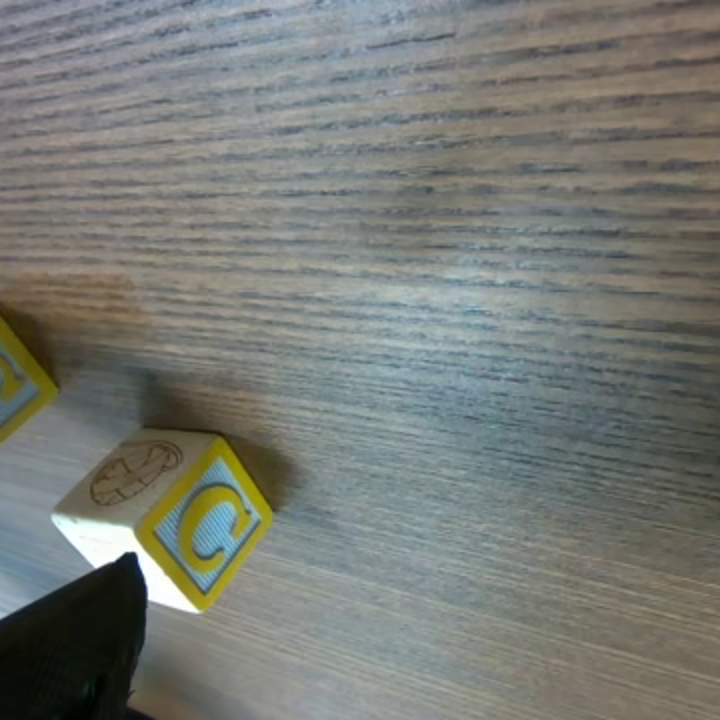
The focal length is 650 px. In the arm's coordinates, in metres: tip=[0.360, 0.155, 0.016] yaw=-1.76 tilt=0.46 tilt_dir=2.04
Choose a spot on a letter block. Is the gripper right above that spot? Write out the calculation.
Letter block: at (169, 507)
Going straight down, the gripper lands at: (516, 458)
Offset right in the picture ≈ -0.069 m
Offset up in the picture ≈ -0.024 m
Picture right, in the arm's axes = (cos(yaw), sin(yaw)) = (cos(-1.76), sin(-1.76)) = (-0.188, -0.982)
Picture up, in the arm's axes = (-sin(yaw), cos(yaw)) = (0.982, -0.188)
Move = offset right × picture right + offset up × picture up = -0.069 × (-0.188, -0.982) + (-0.024) × (0.982, -0.188) = (-0.011, 0.072) m
Target = tip + move = (0.360, 0.155) + (-0.011, 0.072) = (0.349, 0.227) m
Distance to move = √((-0.011)² + 0.072²) = 0.073 m
Lined up (within 0.02 m)? 0.073 ≥ 0.02, so no
